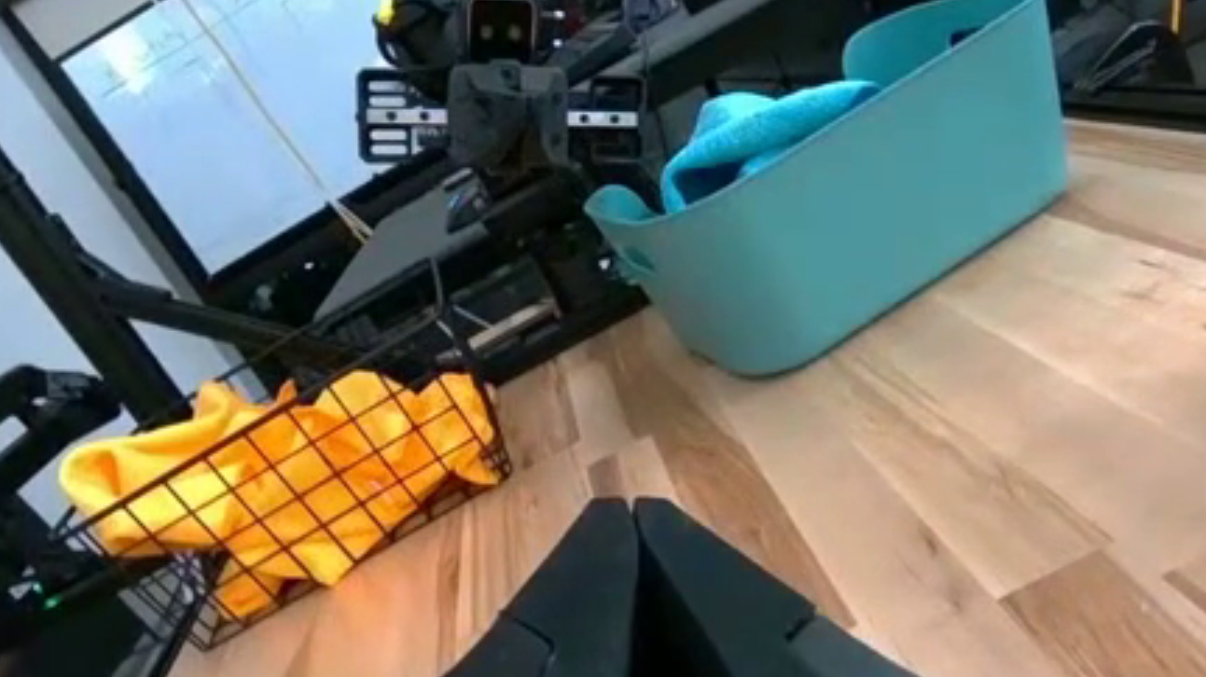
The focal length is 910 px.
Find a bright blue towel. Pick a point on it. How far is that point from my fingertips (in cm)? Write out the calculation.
Where the fingertips would meet: at (639, 538), depth ≈ 10.9 cm
Bright blue towel: at (751, 127), depth ≈ 51.4 cm
Ahead = object depth − fingertip depth = 51.4 − 10.9 = 40.5 cm
Right of the fingertips ≈ 10.2 cm
Down from the fingertips ≈ -16.3 cm
Total distance = √(ahead² + right² + down²) = √(40.5² + 10.2² + (-16.3)²) = 44.8 cm
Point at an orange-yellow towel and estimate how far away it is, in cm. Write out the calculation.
Location: (298, 490)
Opposite edges: (127, 553), (474, 383)
Apparent size = √((474 − 127)² + (553 − 383)²) = 386 px
True size ≈ 25.9 cm
Distance = focal length × true size / apparent size = 910 × 25.9 / 386 = 61.1 cm
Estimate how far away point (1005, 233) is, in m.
0.533
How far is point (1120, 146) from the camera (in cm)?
56.4
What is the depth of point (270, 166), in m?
3.664
